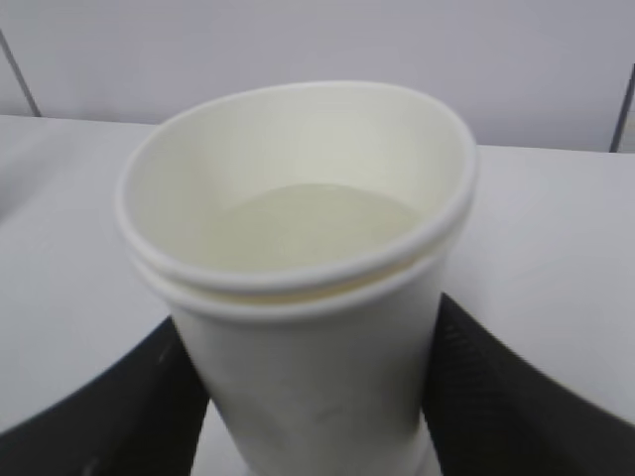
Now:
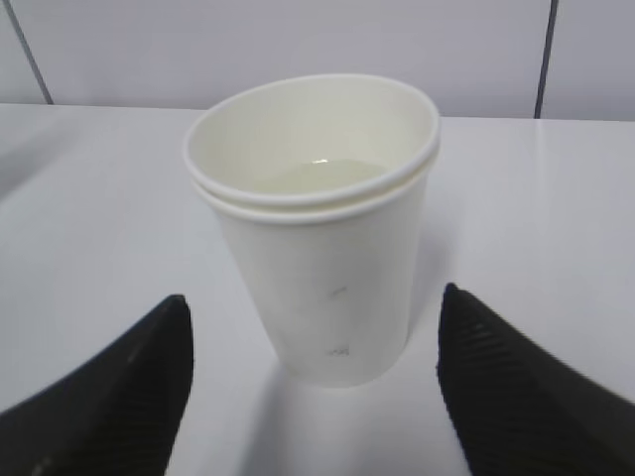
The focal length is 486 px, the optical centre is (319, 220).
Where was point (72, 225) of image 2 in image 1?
[48, 290]
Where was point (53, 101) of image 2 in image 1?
[40, 113]
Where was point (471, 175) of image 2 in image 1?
[543, 235]
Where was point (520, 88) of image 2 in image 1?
[596, 114]
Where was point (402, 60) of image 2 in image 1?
[448, 77]
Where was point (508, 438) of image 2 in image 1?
on the gripper
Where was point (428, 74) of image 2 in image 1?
[479, 94]
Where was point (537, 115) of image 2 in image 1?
[614, 147]
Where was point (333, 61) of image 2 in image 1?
[363, 77]
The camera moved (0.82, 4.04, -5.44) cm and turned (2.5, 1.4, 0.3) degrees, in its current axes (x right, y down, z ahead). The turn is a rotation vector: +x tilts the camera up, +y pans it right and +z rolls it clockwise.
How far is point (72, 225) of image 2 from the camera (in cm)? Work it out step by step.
Match in image 1: (48, 290)
Lens distortion: small
Without the rotation = (48, 290) rotated by (-2.5, -1.4, -0.3) degrees = (31, 314)
Parallax in y = 314 - 225 = 89 px
Pixels from centre = 314 - 220 = 94 px
Depth = (focal length × move down - pixels from centre × move ahead) / parallax = (486 × 4.04 - 94 × (-5.44)) / 89 = (1963.44 - (-511.36)) / 89 = 2474.8 / 89 = 27.8 cm
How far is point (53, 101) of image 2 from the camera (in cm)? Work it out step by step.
Match in image 1: (40, 113)
Lens distortion: small
Without the rotation = (40, 113) rotated by (-2.5, -1.4, -0.3) degrees = (26, 135)
Parallax in y = 135 - 101 = 34 px
Pixels from centre = 135 - 220 = -85 px
Depth = (focal length × move down - pixels from centre × move ahead) / parallax = (486 × 4.04 - (-85) × (-5.44)) / 34 = (1963.44 - 462.4) / 34 = 1501.04 / 34 = 44.1 cm
